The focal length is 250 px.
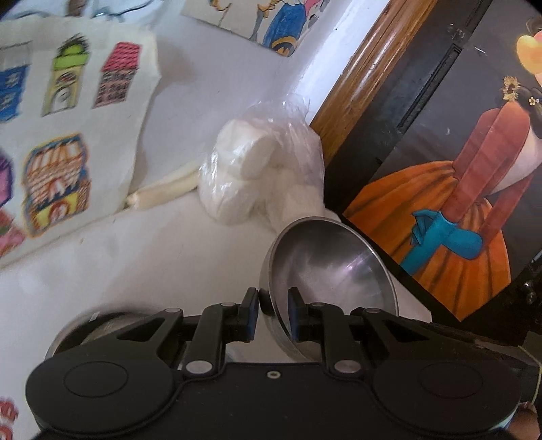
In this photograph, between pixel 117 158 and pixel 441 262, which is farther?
pixel 441 262

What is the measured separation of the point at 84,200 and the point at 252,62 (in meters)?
0.280

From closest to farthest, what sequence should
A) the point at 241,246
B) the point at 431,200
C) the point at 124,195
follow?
the point at 124,195 < the point at 241,246 < the point at 431,200

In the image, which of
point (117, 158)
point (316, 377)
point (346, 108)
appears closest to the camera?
point (316, 377)

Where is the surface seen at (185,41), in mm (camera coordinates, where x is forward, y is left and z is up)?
(187, 87, 190)

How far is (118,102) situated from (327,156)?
407mm

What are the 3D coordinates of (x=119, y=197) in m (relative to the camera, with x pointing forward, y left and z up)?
(0.260, 0.184, 0.043)

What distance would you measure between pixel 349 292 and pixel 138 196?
10.24 inches

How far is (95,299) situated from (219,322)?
187 mm

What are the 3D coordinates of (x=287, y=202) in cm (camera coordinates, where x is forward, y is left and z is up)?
(35.3, -2.0, 4.3)

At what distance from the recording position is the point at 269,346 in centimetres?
25.5

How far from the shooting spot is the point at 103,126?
0.184 metres

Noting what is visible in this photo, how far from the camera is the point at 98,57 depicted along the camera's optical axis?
4.97 inches

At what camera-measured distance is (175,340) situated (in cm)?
7.7

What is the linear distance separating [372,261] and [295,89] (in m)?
0.406

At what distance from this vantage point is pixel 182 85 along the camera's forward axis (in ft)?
0.764

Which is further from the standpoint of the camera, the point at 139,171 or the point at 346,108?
the point at 346,108

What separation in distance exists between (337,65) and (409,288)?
69.0 cm

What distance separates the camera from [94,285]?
19.8 centimetres

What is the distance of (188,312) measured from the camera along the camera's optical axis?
23.9cm

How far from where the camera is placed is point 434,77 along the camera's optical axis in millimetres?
469

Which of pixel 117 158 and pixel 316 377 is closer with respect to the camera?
pixel 316 377

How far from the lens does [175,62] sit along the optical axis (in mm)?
199
